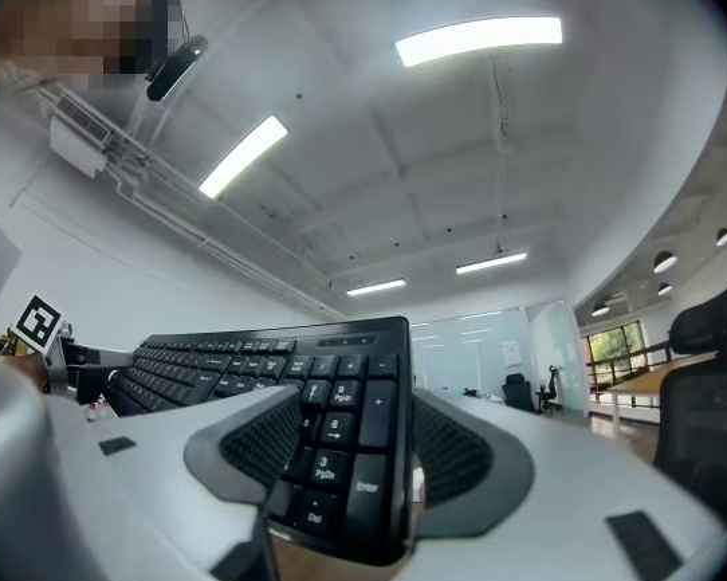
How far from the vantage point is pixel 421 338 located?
13.515ft

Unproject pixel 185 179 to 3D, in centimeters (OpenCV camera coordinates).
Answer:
(-190.0, -121.2, 156.4)

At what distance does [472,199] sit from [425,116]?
156.3 centimetres

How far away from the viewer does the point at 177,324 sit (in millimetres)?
2102

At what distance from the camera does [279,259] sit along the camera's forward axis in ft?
12.832

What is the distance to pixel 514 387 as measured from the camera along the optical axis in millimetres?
2793

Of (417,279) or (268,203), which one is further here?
(417,279)

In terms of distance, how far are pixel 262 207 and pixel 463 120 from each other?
124.39 inches

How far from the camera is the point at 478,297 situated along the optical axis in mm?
3931

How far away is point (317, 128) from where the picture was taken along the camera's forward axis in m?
1.934

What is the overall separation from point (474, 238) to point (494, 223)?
501 millimetres

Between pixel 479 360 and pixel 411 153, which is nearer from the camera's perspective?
pixel 411 153

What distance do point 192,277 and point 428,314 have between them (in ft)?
14.442

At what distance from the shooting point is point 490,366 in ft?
10.822

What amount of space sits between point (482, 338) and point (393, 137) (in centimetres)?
368.2

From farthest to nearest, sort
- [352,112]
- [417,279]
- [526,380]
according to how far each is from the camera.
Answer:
1. [417,279]
2. [526,380]
3. [352,112]

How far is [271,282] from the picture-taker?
129.86 inches

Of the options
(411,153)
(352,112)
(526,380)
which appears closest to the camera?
(352,112)

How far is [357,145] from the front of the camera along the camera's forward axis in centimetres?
220.3

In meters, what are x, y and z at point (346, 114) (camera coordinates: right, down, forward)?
(-0.163, -1.951, 1.823)

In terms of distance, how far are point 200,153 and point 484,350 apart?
5543mm

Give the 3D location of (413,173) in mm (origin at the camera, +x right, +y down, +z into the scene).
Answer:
(710, -1614, 2551)

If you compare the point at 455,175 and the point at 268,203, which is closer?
the point at 455,175
